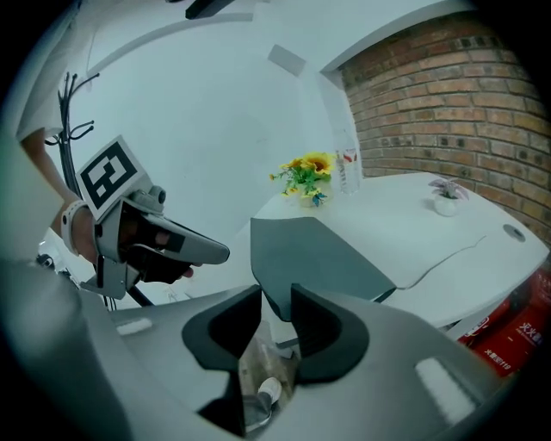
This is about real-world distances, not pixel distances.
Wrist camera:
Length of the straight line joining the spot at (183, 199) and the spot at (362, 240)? 79.0 centimeters
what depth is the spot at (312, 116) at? 70.0 centimeters
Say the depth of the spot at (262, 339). 11.5 centimeters
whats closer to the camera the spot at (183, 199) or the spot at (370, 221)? the spot at (370, 221)
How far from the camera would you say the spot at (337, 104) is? 60.0 centimeters
